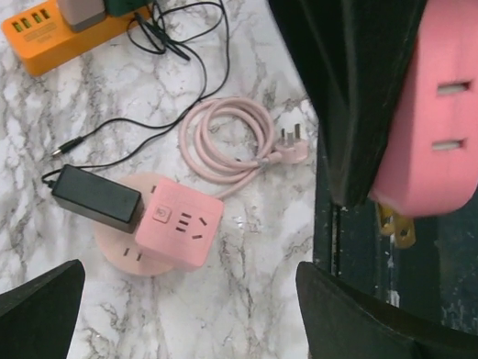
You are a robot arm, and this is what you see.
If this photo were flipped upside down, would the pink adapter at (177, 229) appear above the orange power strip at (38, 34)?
yes
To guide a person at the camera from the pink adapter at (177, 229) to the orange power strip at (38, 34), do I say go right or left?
left
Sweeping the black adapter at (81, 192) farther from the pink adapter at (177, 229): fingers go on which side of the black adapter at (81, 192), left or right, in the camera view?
right
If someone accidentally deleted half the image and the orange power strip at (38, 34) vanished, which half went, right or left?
left
